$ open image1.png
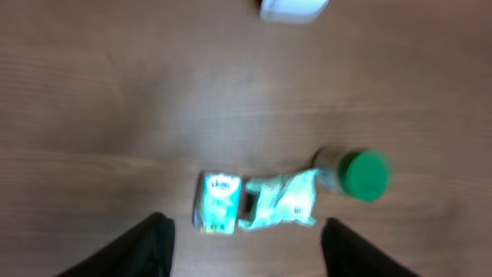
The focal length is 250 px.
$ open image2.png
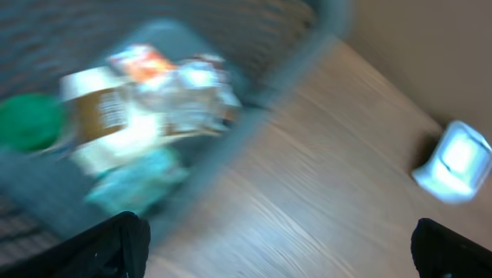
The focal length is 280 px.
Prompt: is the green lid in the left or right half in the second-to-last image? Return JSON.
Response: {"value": "right"}

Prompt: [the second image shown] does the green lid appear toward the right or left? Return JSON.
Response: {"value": "left"}

